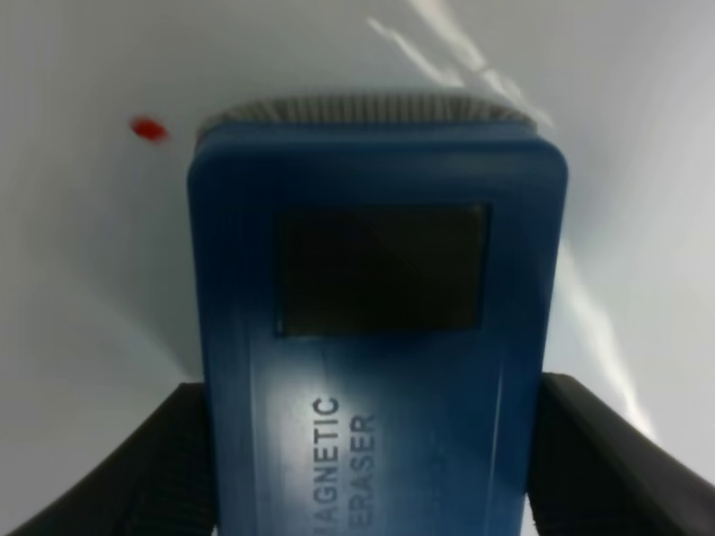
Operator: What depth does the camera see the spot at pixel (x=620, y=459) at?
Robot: 0.089 m
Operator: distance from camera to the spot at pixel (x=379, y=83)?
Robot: 0.110 m
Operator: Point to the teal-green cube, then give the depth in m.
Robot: Teal-green cube not found
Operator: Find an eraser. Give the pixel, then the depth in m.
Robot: (x=376, y=323), 0.103 m
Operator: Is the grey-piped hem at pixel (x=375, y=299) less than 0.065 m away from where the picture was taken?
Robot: Not in frame
